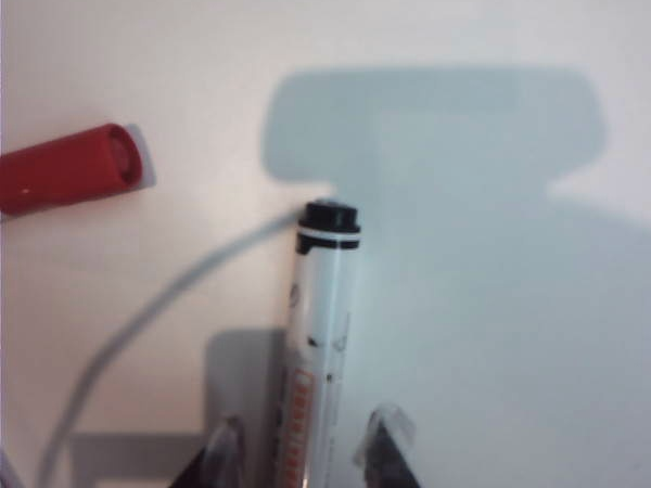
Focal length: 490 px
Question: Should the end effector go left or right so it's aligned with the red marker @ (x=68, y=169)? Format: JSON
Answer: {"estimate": "left"}

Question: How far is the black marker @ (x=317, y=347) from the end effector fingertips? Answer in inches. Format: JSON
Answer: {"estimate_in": 0.8}

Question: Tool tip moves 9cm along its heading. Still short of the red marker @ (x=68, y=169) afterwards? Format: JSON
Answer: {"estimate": false}

